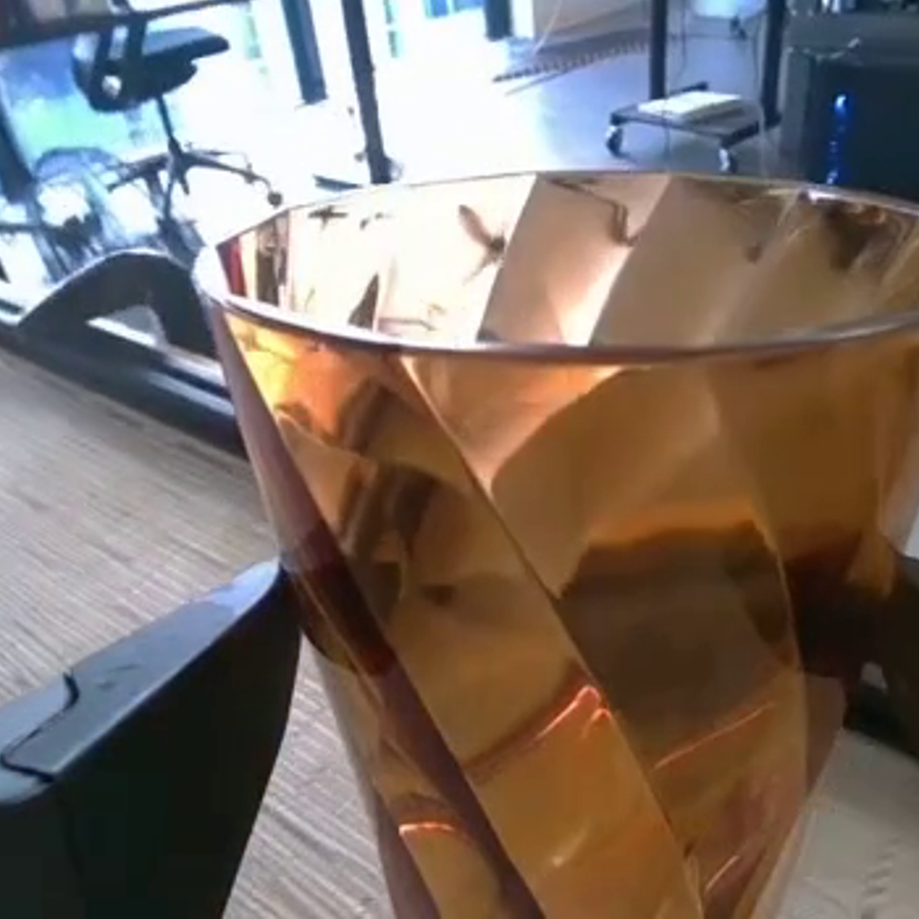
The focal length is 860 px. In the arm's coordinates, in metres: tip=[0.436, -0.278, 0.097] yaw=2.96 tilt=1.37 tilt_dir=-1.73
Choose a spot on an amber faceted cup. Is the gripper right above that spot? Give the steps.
Amber faceted cup: pixel (599, 542)
Where the gripper would land: below the picture
Offset right in the picture ≈ 0.000 m
Offset up in the picture ≈ -0.022 m, ignoring height (the point only appears above the landing spot because of the viewpoint)
Picture right, in the arm's axes = (cos(yaw), sin(yaw)) = (cos(2.96), sin(2.96)) = (-0.984, 0.181)
Picture up, in the arm's axes = (-sin(yaw), cos(yaw)) = (-0.181, -0.984)
Move = offset right * picture right + offset up * picture up = 0.000 * (-0.984, 0.181) + (-0.022) * (-0.181, -0.984) = (0.004, 0.022) m
Target = tip + move = (0.436, -0.278) + (0.004, 0.022) = (0.440, -0.256) m
Distance to move = sqrt(0.004^2 + 0.022^2) = 0.022 m
Lined up (within 0.02 m)? 0.022 >= 0.02, so no
